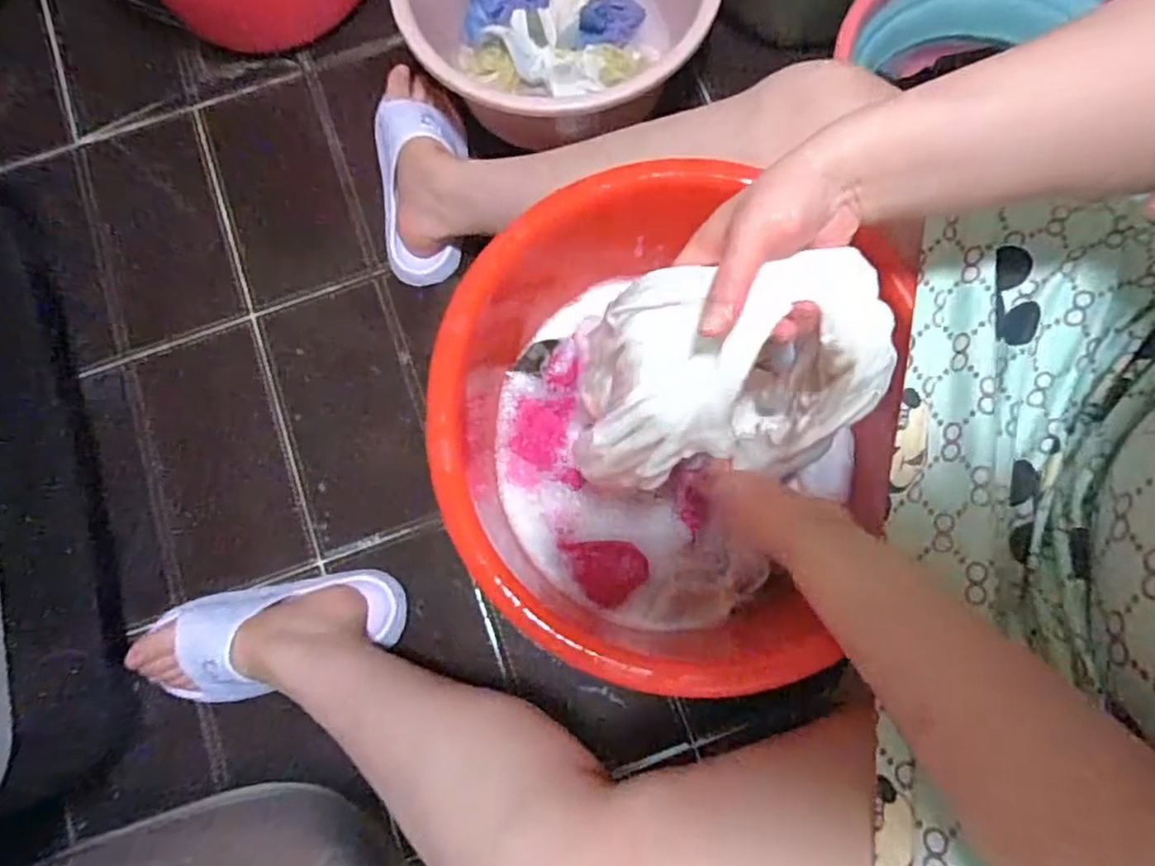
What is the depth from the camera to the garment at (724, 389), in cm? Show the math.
Edge pixels: (580, 364), (896, 364)
Physical size across the view ~ 19.4 cm
Size in the image = 896 - 580 = 316 px
Focal length ~ 660 px
Distance = focal length * physical size / size in the image = 660 * 19.4 / 316 = 40.5 cm
